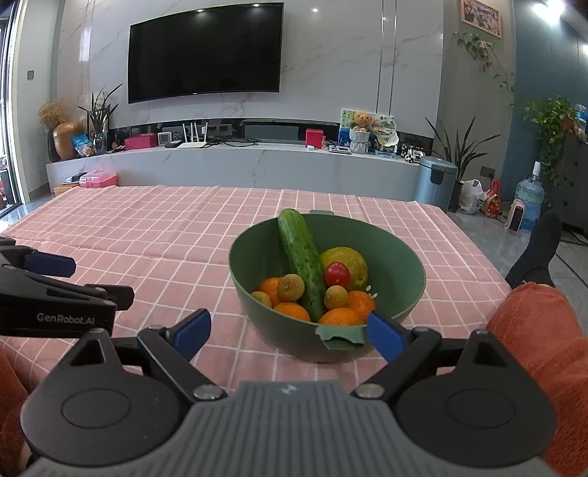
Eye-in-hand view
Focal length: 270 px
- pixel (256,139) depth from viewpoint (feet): 6.2
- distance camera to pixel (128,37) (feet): 4.6
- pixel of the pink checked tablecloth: (165,235)
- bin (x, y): (437,182)
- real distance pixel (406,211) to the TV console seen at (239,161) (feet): 4.4
